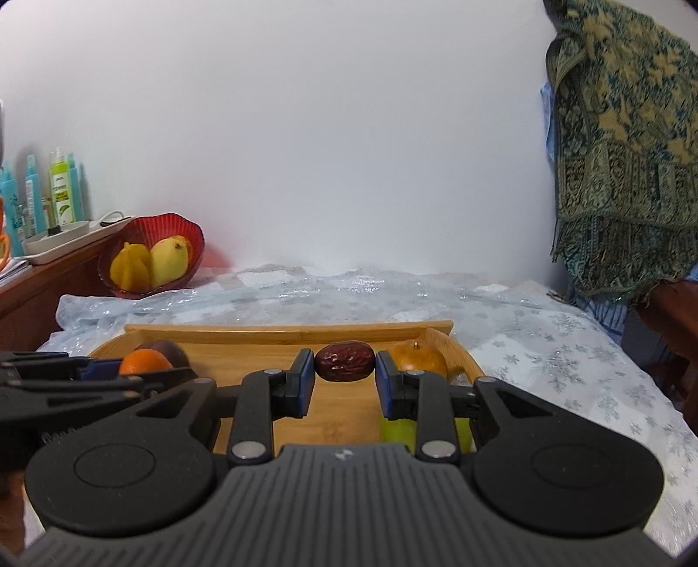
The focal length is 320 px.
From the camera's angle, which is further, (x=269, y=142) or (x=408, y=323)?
(x=269, y=142)

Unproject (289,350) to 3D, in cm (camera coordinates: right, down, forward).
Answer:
(-5.8, 7.4, 32.2)

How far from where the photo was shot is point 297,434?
0.22m

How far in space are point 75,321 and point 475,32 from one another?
0.87 metres

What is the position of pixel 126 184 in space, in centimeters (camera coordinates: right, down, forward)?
(-53.1, -22.7, 63.3)

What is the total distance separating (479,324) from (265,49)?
2.030ft

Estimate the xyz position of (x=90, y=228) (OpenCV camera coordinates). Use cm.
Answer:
(-55.7, -10.9, 54.4)

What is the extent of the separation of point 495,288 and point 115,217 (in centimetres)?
84.2

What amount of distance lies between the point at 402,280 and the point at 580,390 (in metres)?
0.33

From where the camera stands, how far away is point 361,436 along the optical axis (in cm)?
21.7

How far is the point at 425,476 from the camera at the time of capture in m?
0.05

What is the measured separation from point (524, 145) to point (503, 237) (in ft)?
0.64

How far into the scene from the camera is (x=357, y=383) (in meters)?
0.27

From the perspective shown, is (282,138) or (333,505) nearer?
(333,505)

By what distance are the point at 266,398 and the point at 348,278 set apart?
46.6 cm

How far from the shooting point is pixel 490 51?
0.47 meters

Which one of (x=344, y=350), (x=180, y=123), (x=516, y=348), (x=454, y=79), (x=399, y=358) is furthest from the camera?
(x=180, y=123)

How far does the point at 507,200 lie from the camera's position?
57.8 cm

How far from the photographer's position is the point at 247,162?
0.60 metres

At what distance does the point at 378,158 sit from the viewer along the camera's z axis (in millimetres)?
578

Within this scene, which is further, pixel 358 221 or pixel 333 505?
pixel 358 221

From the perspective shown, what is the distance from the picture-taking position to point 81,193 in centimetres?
64.9

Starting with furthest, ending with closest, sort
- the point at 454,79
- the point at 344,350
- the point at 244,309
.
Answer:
1. the point at 454,79
2. the point at 244,309
3. the point at 344,350
